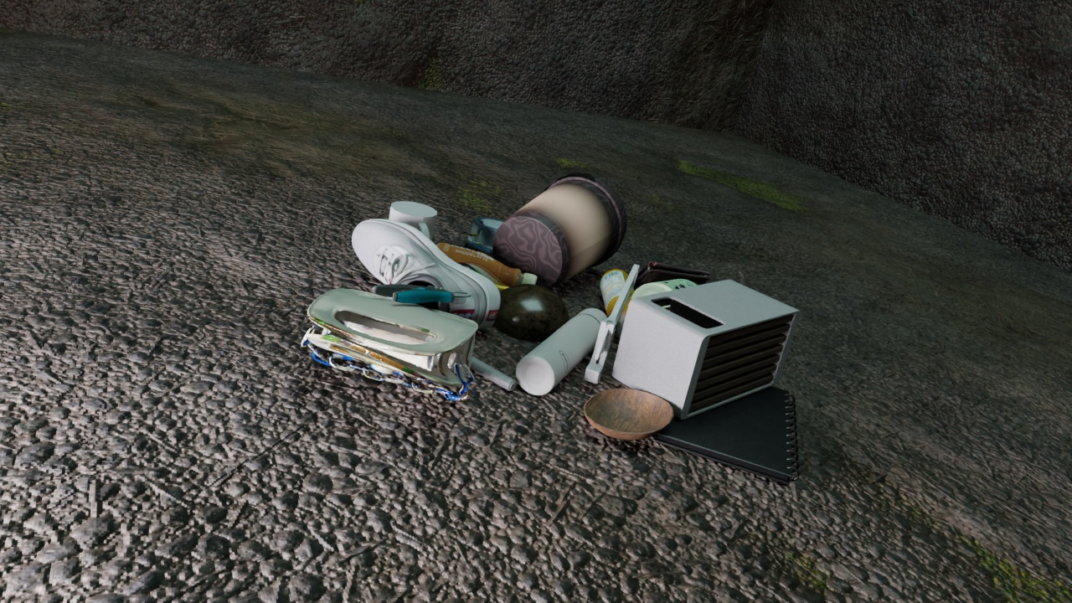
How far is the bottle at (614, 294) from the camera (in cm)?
121.5
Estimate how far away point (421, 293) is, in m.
0.935
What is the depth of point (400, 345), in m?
0.814
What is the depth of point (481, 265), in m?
1.179
